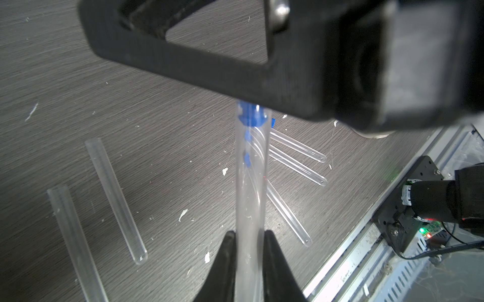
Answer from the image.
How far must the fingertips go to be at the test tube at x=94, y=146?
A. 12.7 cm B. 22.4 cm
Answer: B
